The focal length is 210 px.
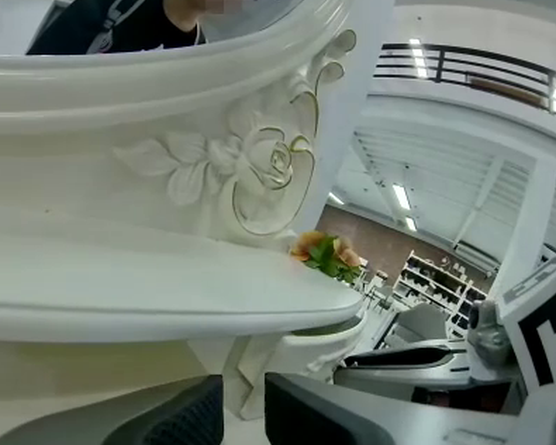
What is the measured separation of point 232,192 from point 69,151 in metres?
0.140

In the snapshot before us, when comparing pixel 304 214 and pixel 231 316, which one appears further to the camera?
pixel 304 214

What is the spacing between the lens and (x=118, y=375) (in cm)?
9.7

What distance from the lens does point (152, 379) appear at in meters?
0.109

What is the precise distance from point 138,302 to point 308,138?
0.260 m

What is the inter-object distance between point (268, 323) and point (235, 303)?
0.020m

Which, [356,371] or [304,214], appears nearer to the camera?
[356,371]

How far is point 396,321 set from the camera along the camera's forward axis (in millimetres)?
1546

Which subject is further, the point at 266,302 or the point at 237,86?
the point at 237,86

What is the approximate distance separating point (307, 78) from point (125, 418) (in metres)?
0.316

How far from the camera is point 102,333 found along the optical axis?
49 mm

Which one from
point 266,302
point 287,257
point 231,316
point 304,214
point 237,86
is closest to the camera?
point 231,316

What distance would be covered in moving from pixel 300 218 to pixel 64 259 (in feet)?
1.099

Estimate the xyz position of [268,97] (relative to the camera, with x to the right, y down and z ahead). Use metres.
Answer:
(-0.007, -0.125, 0.207)

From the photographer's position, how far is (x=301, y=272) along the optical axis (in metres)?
0.233

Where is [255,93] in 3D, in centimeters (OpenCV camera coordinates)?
(-1.8, -12.4, 19.6)

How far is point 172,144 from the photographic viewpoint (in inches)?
6.29

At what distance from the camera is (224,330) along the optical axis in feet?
0.272

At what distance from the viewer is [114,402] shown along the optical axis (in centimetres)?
4.9

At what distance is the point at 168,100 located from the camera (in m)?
0.136

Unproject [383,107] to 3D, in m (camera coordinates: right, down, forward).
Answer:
(1.246, -1.377, 2.385)

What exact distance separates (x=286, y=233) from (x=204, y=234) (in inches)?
4.80

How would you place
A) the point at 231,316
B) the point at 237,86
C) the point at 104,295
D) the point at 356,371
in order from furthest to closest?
1. the point at 237,86
2. the point at 356,371
3. the point at 231,316
4. the point at 104,295
